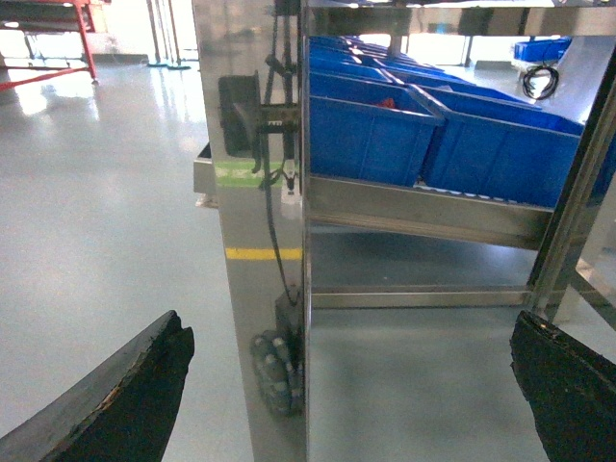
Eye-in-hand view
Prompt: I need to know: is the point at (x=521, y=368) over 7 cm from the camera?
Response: Yes

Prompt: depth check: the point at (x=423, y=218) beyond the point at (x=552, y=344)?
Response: Yes

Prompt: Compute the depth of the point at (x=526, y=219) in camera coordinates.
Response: 86.1 cm

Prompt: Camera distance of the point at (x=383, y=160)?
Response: 84.0 cm

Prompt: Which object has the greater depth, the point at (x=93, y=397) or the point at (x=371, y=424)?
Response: The point at (x=371, y=424)

